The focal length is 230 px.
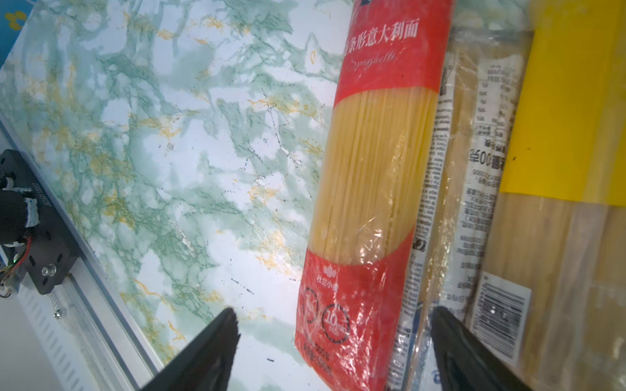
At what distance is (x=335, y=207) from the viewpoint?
163 mm

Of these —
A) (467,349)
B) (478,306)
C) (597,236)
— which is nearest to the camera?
(467,349)

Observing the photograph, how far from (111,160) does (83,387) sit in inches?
9.45

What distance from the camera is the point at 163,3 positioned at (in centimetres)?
28.7

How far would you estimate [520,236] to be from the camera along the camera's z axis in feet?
0.387

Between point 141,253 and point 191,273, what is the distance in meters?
0.072

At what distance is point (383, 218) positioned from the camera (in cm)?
14.2

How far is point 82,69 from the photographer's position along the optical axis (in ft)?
1.088

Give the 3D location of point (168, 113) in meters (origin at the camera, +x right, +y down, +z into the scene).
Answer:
(-0.161, -0.087, 0.275)

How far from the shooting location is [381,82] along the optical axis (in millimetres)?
149

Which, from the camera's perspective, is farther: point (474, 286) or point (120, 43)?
point (120, 43)

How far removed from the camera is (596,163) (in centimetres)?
10.0

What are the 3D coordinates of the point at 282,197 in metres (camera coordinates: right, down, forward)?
(-0.026, 0.001, 0.220)

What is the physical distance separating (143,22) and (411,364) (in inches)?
16.86

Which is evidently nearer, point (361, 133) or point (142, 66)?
point (361, 133)

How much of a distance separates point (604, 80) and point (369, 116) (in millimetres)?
121

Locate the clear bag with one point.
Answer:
[475,165]

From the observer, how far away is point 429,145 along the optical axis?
0.140 m
